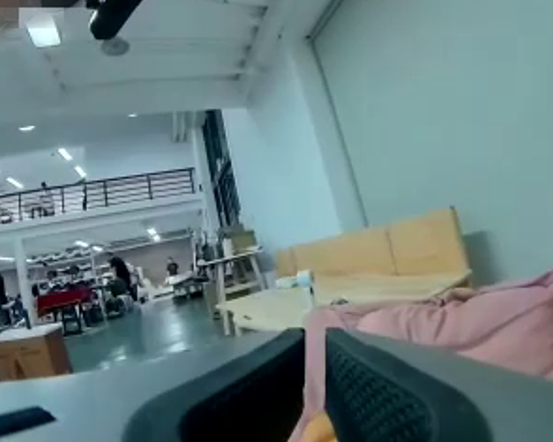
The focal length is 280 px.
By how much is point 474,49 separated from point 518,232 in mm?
826

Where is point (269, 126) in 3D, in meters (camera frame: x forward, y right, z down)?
(2.595, -0.073, -0.890)

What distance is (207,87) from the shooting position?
284.3cm

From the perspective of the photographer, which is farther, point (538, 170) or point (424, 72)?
point (424, 72)

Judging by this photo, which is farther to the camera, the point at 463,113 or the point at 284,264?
the point at 284,264

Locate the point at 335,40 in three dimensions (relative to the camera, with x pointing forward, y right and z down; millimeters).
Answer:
(1764, 408, -1300)

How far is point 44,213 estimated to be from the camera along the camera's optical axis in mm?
4904

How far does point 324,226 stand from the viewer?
6.678 feet

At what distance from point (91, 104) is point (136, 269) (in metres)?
3.451

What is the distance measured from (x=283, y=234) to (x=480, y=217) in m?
1.897

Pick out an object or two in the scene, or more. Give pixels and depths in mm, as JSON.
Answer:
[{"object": "chair", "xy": [535, 335], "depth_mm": 336}]

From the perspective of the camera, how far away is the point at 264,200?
3.116 meters

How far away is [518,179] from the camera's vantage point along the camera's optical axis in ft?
2.994

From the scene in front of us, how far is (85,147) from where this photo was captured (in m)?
4.629

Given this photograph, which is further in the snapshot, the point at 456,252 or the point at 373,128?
the point at 373,128

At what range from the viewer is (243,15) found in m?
2.016

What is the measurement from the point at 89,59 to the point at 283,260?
2566 millimetres

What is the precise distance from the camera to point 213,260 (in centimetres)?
279.3
